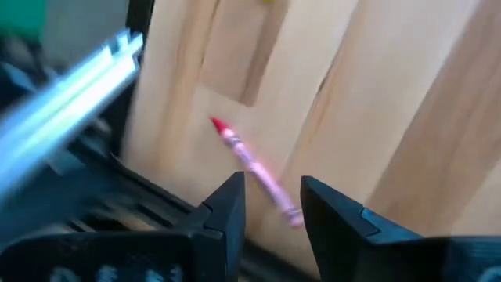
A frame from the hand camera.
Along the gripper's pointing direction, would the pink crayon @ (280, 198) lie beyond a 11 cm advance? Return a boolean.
false
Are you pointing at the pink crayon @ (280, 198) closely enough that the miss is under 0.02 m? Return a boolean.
false
